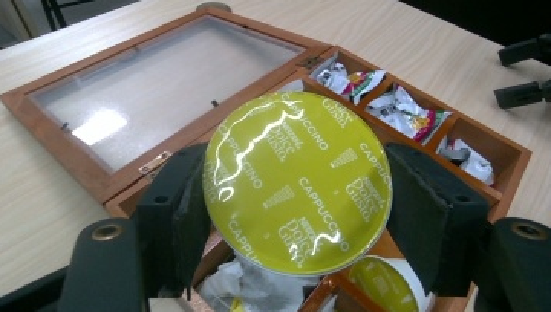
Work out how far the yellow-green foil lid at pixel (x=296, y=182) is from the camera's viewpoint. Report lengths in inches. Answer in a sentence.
From the lens, the yellow-green foil lid at pixel (x=296, y=182) is about 3.6 inches away.

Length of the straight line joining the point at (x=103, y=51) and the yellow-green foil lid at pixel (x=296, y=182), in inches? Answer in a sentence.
The straight-line distance between the point at (x=103, y=51) and the yellow-green foil lid at pixel (x=296, y=182) is 13.3 inches.

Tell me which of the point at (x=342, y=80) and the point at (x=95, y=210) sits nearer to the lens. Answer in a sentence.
When the point at (x=342, y=80) and the point at (x=95, y=210) are compared by distance to the camera, the closer is the point at (x=95, y=210).

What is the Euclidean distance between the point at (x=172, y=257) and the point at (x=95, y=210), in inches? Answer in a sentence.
The segment joining the point at (x=172, y=257) and the point at (x=95, y=210) has a length of 8.5 inches.

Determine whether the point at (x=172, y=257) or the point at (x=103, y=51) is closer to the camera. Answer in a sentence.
Comparing the point at (x=172, y=257) and the point at (x=103, y=51), the smaller distance from the camera belongs to the point at (x=172, y=257).

